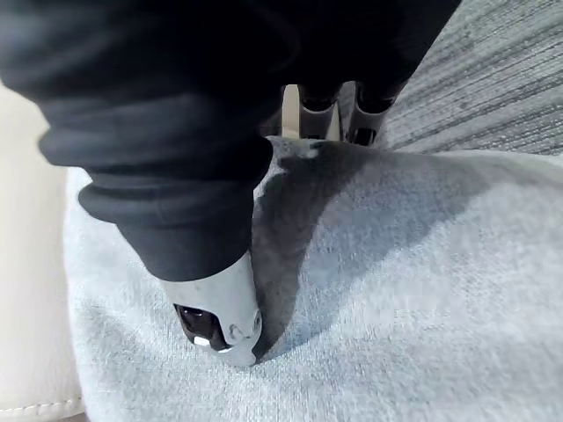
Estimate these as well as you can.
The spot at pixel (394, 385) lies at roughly 8.1cm from the camera.
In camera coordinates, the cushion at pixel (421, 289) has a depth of 8.9cm.
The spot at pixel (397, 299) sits 8.9cm from the camera.
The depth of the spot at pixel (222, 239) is 6.2cm.
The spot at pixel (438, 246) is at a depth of 9.3cm.
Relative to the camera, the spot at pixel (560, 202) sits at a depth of 9.3cm.
